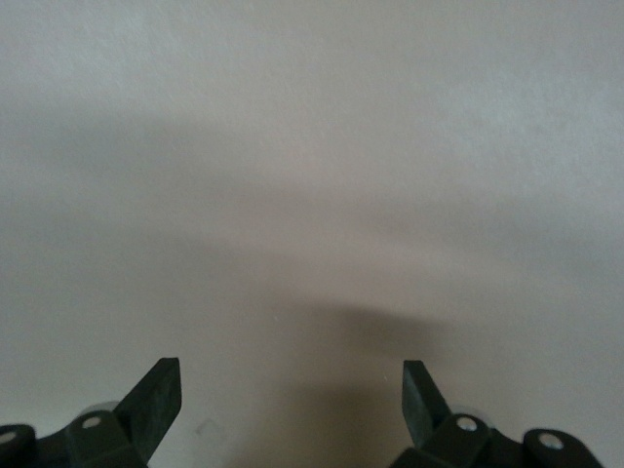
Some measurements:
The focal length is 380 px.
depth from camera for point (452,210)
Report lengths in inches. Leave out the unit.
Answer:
9.9
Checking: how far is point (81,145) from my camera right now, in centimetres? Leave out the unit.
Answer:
25.2
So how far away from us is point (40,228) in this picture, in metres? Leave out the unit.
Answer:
0.270
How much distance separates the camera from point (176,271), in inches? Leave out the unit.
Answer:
10.8
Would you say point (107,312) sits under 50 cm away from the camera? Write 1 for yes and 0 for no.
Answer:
1
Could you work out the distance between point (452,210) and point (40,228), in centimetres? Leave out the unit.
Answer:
29.1
